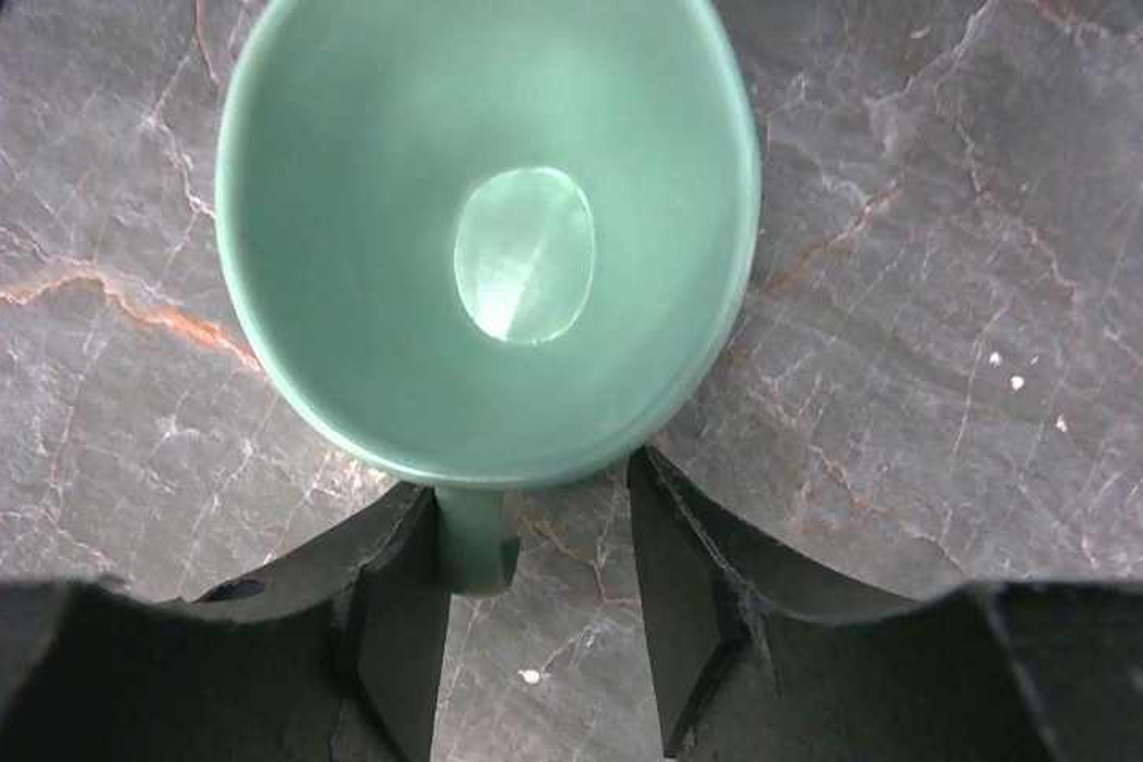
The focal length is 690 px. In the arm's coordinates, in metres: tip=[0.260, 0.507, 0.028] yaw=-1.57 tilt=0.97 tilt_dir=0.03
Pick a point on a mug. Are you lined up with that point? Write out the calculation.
Mug: at (488, 178)
Where the gripper would land, going straight down: (544, 460)
Gap right in the picture ≈ -0.013 m
Gap up in the picture ≈ 0.064 m
Picture right, in the arm's axes = (cos(yaw), sin(yaw)) = (cos(-1.57), sin(-1.57)) = (0.001, -1.000)
Picture up, in the arm's axes = (-sin(yaw), cos(yaw)) = (1.000, 0.001)
Move = gap right × picture right + gap up × picture up = -0.013 × (0.001, -1.000) + 0.064 × (1.000, 0.001) = (0.064, 0.013) m
Goal = tip + move = (0.260, 0.507) + (0.064, 0.013) = (0.324, 0.520) m
Length of the move = √(0.064² + 0.013²) = 0.065 m
Lined up (within 0.02 m)? 0.065 ≥ 0.02, so no
